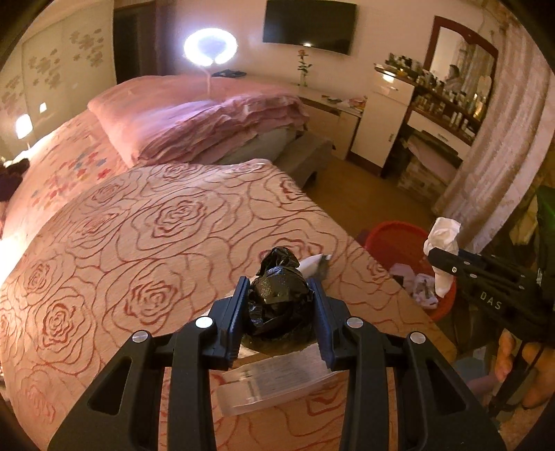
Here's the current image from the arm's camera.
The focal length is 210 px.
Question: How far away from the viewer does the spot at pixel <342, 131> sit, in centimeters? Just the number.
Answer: 141.4

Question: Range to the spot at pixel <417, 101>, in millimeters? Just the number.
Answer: 1020

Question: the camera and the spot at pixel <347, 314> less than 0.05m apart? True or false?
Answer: False

